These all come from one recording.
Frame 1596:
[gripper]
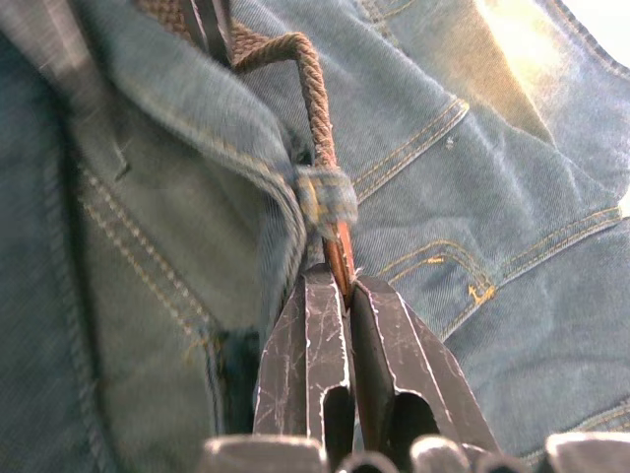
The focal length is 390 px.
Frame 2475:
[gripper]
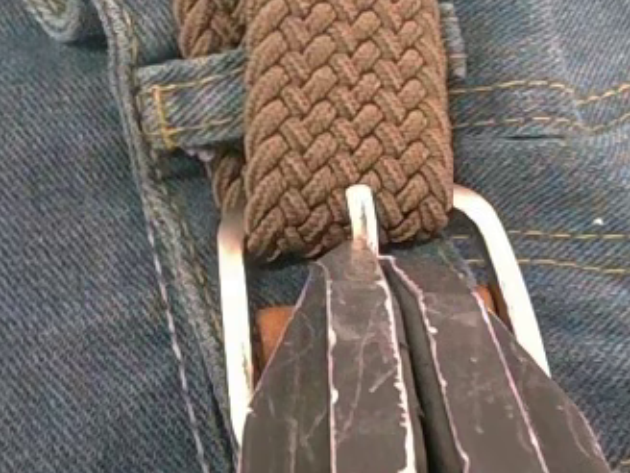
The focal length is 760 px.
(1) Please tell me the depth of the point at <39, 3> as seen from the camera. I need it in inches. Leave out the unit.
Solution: 4.9
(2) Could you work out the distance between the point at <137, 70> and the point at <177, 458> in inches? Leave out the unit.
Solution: 2.1
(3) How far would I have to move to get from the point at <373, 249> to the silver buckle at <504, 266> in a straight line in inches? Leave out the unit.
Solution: 0.7
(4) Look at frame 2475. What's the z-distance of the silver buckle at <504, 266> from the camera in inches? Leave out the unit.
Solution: 3.8
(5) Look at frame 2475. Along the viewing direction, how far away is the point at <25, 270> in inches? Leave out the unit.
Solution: 4.3
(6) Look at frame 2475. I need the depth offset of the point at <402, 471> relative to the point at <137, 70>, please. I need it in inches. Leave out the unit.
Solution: -1.9
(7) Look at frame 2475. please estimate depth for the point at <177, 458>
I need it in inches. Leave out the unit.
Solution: 3.9
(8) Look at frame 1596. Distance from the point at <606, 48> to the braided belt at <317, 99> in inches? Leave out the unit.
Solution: 14.0
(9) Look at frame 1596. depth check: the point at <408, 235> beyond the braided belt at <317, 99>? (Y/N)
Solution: Y
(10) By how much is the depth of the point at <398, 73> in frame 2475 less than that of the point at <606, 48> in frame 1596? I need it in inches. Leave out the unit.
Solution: 9.0
